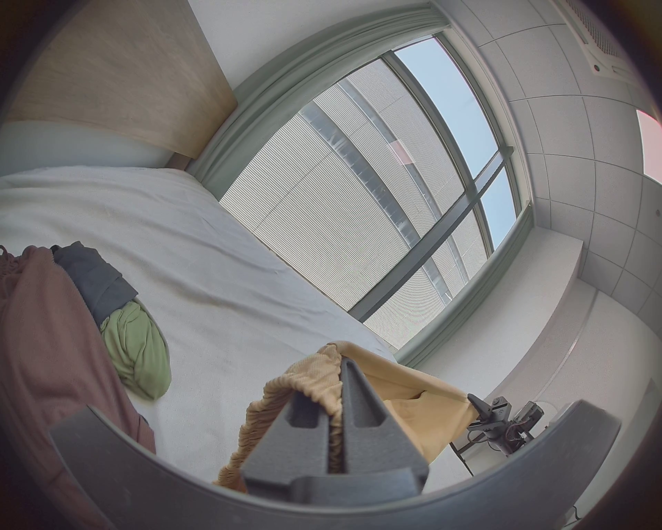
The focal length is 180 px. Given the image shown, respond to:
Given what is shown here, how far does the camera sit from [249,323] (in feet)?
1.388

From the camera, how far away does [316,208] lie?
1159mm

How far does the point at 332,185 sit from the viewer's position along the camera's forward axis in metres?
1.130

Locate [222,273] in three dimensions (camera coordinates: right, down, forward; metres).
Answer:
(-0.321, 0.024, 0.481)

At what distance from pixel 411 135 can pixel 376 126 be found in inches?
12.16

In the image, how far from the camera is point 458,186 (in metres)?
1.390

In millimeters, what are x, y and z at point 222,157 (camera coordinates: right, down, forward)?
(-590, -589, 789)

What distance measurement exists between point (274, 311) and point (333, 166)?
3.215ft

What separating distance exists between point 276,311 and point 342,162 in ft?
3.359

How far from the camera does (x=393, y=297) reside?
146.9cm

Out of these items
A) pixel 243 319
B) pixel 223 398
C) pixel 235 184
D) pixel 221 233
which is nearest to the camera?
pixel 223 398

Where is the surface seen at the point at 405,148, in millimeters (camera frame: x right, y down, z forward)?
(575, -891, 1152)

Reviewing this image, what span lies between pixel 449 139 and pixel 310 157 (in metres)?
1.190

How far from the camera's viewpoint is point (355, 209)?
4.039 ft

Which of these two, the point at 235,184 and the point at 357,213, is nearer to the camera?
the point at 235,184

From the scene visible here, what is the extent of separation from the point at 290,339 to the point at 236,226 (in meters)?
0.653

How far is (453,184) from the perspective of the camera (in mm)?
1369

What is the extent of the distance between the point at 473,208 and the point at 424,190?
2.128 ft

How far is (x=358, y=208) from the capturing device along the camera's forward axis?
1.235 meters

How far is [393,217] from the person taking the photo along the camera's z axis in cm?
133.2

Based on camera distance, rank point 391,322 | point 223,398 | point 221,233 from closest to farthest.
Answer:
point 223,398 → point 221,233 → point 391,322

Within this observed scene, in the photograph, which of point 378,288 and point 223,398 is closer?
point 223,398

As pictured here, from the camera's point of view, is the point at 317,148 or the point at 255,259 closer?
the point at 255,259
